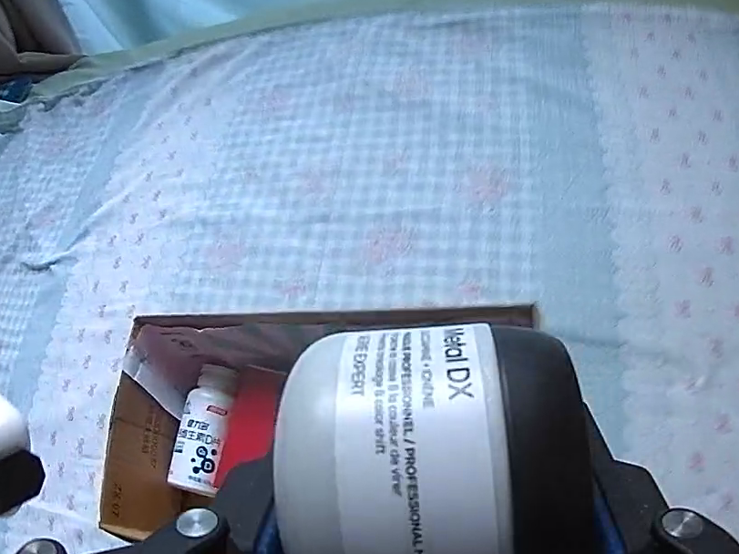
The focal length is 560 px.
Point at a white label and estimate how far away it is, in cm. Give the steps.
Location: (415, 468)
Endpoints: (336, 478), (494, 472)
Size in the image = √((494 - 336)² + (478 - 472)²) = 158 px
Physical size ≈ 2.2 cm
Depth = focal length × physical size / size in the image = 560 × 2.2 / 158 = 7.8 cm
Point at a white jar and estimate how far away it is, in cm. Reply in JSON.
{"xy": [208, 406], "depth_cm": 40.1}
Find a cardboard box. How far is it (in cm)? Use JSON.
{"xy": [168, 349], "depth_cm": 41.6}
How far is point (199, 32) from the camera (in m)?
0.743
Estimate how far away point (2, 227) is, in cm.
65.9
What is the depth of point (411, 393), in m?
0.078
